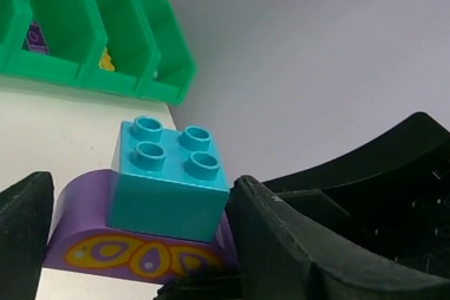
(1) Suppose scene points in front of the lens get negative z values. Which object's z is the minimum of the two, the purple brick near (34,41) or the light blue brick near (170,188)?
Solution: the purple brick
(2) With pixel x growing to the right, is the x of the light blue brick near (170,188) minus the x of the purple brick near (34,41) negative or positive?
Solution: positive
(3) If the purple brick near (34,41) were pushed a little toward the left edge of the frame, would it get farther from the centre?
Solution: yes
